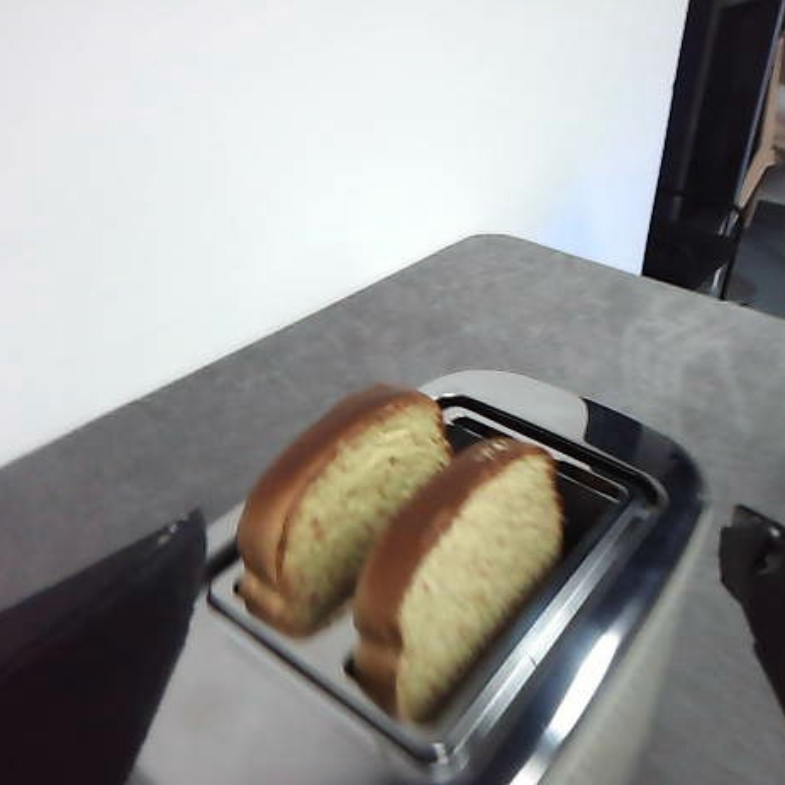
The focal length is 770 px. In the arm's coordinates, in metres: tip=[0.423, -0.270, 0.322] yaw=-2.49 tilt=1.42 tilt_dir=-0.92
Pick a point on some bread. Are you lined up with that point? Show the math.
Bread: pixel (333, 489)
Spot straight below the gripper: below the picture
Error right in the picture ≈ -0.048 m
Error up in the picture ≈ 0.121 m
Picture right, in the arm's axes = (cos(yaw), sin(yaw)) = (cos(-2.49), sin(-2.49)) = (-0.795, -0.606)
Picture up, in the arm's axes = (-sin(yaw), cos(yaw)) = (0.606, -0.795)
Move = error right × picture right + error up × picture up = -0.048 × (-0.795, -0.606) + 0.121 × (0.606, -0.795) = (0.111, -0.067) m
Goal = tip + move = (0.423, -0.270) + (0.111, -0.067) = (0.534, -0.337) m
Distance to move = √(0.111² + (-0.067)²) = 0.130 m
Lined up (within 0.02 m)? 0.130 ≥ 0.02, so no
